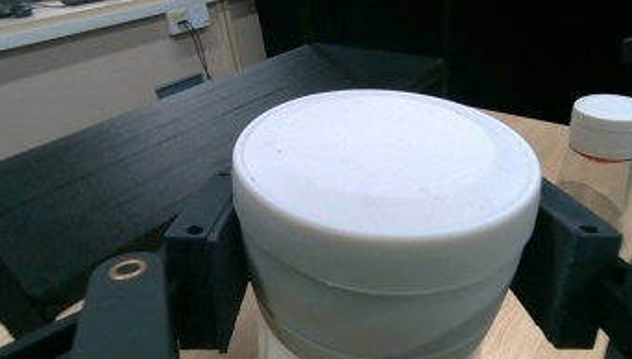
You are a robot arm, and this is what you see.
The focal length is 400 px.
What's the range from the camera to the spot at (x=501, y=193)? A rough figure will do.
Roughly 0.06 m
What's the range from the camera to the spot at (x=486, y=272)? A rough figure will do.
Roughly 0.06 m
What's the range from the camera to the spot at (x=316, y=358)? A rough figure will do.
Roughly 0.07 m
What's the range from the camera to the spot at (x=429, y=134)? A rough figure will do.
Roughly 0.08 m
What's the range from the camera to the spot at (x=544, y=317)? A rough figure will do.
Roughly 0.08 m
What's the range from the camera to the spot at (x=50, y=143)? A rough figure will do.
Roughly 0.34 m
